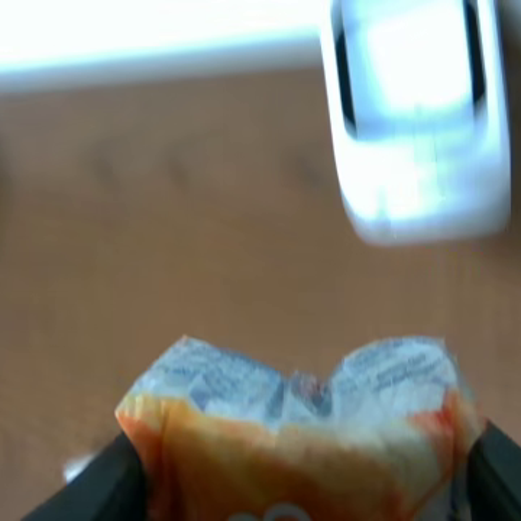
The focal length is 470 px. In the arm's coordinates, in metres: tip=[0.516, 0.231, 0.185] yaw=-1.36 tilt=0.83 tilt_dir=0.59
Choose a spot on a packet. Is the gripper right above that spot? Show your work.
Packet: pixel (267, 447)
Spot straight below the gripper: (292, 431)
Offset right in the picture ≈ 0.008 m (as if seen from straight overhead; perspective puts the point's pixel left of the landing spot)
Offset up in the picture ≈ -0.002 m
Picture right, in the arm's axes = (cos(yaw), sin(yaw)) = (cos(-1.36), sin(-1.36)) = (0.209, -0.978)
Picture up, in the arm's axes = (-sin(yaw), cos(yaw)) = (0.978, 0.209)
Move = offset right · picture right + offset up · picture up = 0.008 · (0.209, -0.978) + (-0.002) · (0.978, 0.209) = (0.000, -0.008) m
New position = tip + move = (0.516, 0.231) + (0.000, -0.008) = (0.516, 0.223) m
Distance to move = √(0.000² + (-0.008)²) = 0.008 m
Lined up (within 0.02 m)? 0.008 < 0.02, so yes
